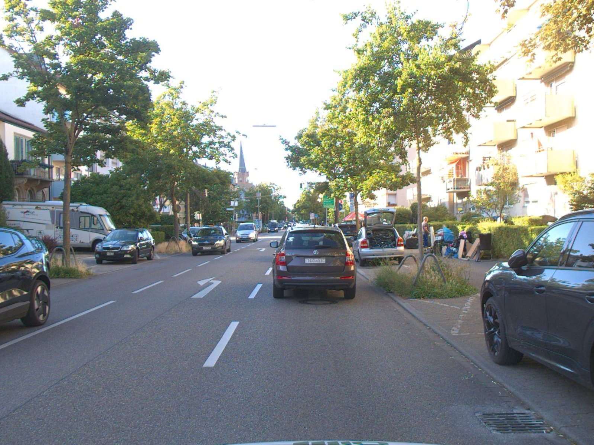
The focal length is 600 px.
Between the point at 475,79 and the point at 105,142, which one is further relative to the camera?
the point at 105,142

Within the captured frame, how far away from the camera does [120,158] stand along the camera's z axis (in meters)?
23.3

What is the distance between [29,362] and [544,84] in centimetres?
3394

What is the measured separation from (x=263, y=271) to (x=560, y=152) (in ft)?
61.8

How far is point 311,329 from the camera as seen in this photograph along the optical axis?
8829mm

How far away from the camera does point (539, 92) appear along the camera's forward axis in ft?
116

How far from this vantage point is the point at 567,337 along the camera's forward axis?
4.88m

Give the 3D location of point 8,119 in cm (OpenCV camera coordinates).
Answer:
(-1945, -663, 4081)

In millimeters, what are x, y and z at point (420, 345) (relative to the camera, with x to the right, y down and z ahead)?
(1609, 1527, 7811)

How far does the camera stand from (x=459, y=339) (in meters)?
8.04

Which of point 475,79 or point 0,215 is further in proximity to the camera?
point 0,215

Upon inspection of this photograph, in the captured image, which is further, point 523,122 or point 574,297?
point 523,122

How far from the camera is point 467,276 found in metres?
16.2

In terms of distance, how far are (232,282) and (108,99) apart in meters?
6.32

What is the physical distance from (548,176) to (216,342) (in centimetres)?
3089

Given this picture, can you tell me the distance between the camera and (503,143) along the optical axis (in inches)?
1636

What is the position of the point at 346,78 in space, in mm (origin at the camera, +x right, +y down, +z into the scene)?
(1145, -3142, 13666)

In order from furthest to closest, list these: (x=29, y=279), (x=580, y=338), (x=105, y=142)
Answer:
(x=105, y=142) → (x=29, y=279) → (x=580, y=338)

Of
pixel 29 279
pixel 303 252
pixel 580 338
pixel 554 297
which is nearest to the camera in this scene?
pixel 580 338

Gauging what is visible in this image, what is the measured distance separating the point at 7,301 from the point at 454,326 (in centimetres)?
649

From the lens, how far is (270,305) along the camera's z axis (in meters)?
11.6

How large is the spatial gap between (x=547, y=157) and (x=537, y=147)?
5.60 ft

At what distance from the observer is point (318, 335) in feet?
27.3
